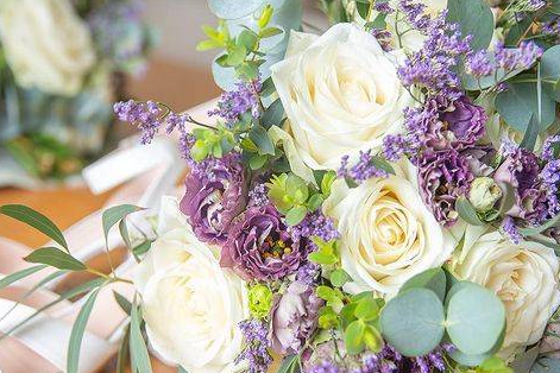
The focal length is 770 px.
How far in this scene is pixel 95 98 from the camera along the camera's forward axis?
119 cm

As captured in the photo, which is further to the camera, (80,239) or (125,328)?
(80,239)

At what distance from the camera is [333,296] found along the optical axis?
1.59ft

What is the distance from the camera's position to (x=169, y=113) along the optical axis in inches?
20.2

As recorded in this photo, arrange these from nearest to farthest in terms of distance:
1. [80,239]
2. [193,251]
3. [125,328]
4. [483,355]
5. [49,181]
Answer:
[483,355]
[193,251]
[125,328]
[80,239]
[49,181]

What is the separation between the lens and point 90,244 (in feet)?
2.46

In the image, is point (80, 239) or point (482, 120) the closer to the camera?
point (482, 120)

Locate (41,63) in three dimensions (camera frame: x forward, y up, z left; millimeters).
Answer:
(1106, 175, 339)

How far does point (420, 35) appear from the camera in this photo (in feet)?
1.74

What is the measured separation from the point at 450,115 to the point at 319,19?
66.0 inches

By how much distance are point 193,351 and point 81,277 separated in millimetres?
333

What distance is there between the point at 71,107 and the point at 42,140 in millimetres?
70

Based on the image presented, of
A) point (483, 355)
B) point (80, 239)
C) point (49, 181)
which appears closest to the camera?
point (483, 355)

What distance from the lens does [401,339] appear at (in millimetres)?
448

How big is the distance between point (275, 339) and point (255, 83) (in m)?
0.17

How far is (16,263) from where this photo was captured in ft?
2.62

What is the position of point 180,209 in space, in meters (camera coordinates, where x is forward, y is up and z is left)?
(0.53, -0.02, 0.07)

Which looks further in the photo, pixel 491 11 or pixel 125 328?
pixel 125 328

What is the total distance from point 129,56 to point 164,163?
44cm

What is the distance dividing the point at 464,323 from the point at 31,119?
0.92m

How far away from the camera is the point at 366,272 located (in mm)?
485

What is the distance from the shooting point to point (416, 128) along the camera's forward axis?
48cm

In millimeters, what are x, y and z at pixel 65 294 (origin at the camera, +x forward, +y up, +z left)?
(547, -76, 151)
